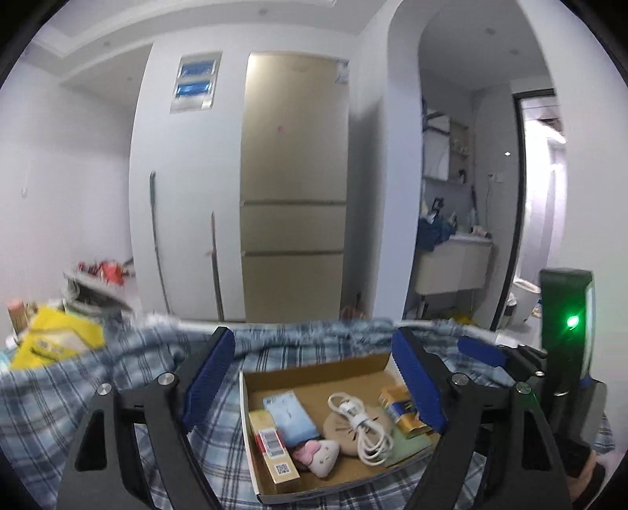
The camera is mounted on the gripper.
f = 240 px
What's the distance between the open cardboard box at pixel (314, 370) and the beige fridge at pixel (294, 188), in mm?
935 millimetres.
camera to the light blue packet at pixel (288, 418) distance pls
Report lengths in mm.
236 millimetres.
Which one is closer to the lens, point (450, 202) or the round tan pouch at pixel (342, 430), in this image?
The round tan pouch at pixel (342, 430).
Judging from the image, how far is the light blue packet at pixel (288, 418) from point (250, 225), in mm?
982 millimetres.
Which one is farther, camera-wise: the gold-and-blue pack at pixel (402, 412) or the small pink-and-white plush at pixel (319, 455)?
The gold-and-blue pack.
